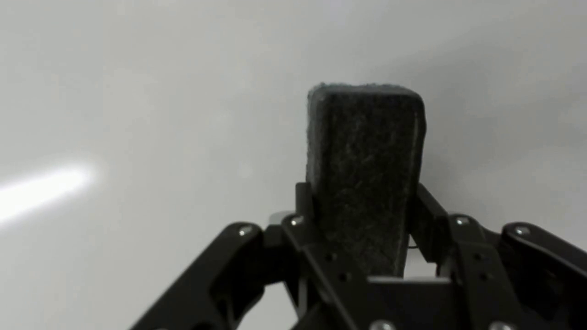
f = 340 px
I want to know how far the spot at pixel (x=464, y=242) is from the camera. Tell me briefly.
10.5cm or so.
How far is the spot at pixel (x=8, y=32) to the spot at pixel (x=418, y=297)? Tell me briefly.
Looks like 34.1cm.
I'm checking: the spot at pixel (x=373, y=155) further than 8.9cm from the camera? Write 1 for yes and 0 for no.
1
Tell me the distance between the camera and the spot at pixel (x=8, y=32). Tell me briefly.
Around 26.4cm.
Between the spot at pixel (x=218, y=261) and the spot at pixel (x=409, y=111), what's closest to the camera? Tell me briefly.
The spot at pixel (x=218, y=261).
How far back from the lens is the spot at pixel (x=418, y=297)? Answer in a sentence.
It's roughly 8.9cm from the lens.
